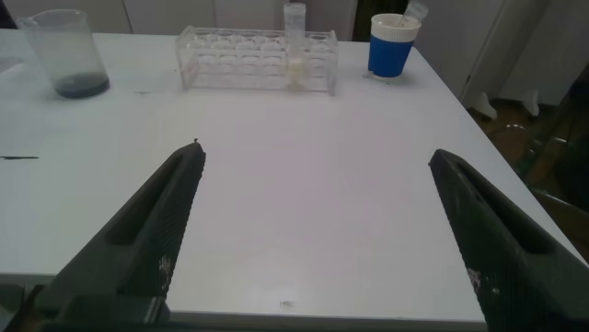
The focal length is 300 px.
Prompt: Give me the difference in range between the spot at x=473, y=42 and the spot at x=351, y=284, the first being farther. Measure in centimetres.
Response: Approx. 115.7 centimetres.

Prompt: In the actual world, the spot at x=67, y=213 is how far from the spot at x=160, y=16? Measure in centimetres.
Response: Approx. 128.1 centimetres.

Prompt: Please tell me the depth of the spot at x=67, y=213 as seen from the camera. Measure in centimetres.
Response: Approx. 28.1 centimetres.

Prompt: Quick one: the spot at x=130, y=63 or the spot at x=160, y=16, which is farther out from the camera?
Response: The spot at x=160, y=16.

Prompt: Is the spot at x=511, y=219 nearer the camera than the spot at x=15, y=109, or is it the reverse?
Response: The spot at x=511, y=219.

Prompt: Give an estimate of the distance between the spot at x=511, y=219 and the spot at x=351, y=284. Measure in centimetres.
Response: Approx. 16.8 centimetres.

Prompt: What distance separates the spot at x=130, y=63 from the spot at x=473, y=42? Measure in centimetres.
Response: Approx. 148.6 centimetres.

